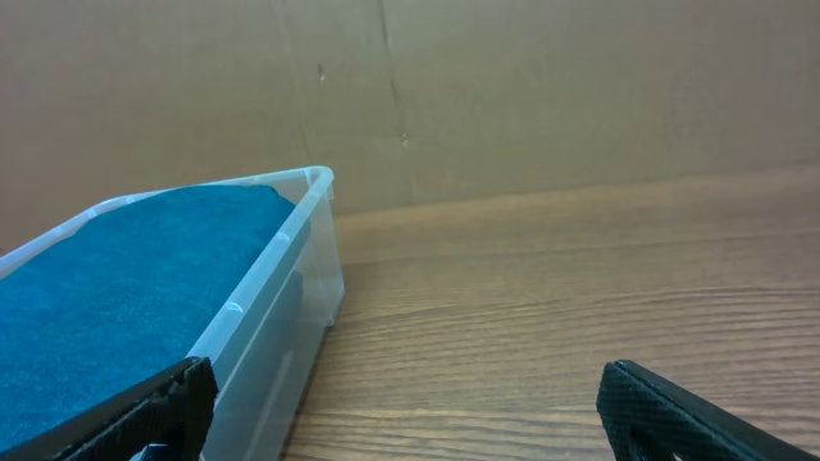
to reach the blue cloth @ <112, 300> do the jaws go right? Write 1 for yes and 0 for no. 0
Moving forward 3 in along where it's aimed, does the hand stay short of the blue cloth @ <112, 300>? Write 1 for yes and 0 for no. 1
